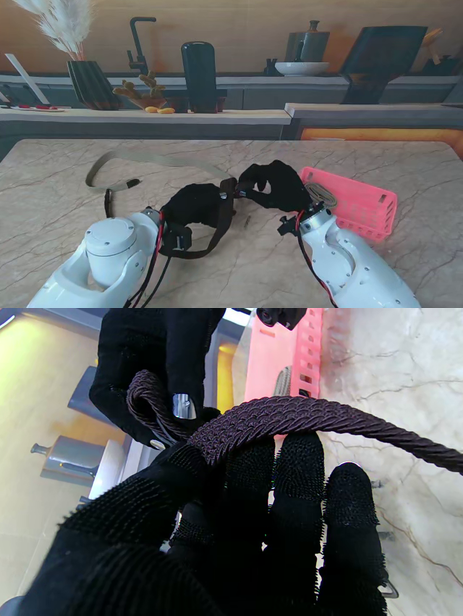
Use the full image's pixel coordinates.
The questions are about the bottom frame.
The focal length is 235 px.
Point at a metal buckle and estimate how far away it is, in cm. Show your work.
Location: (183, 406)
Edge pixels: (184, 394), (184, 419)
Apparent size = 419 - 394 = 25 px
True size ~ 1.4 cm
Distance from the camera = focal length * true size / apparent size = 235 * 1.4 / 25 = 13.2 cm
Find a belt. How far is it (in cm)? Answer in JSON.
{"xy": [281, 417], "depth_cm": 9.1}
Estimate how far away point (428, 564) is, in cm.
19.1
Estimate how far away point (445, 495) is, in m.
0.188
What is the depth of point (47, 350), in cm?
57.3
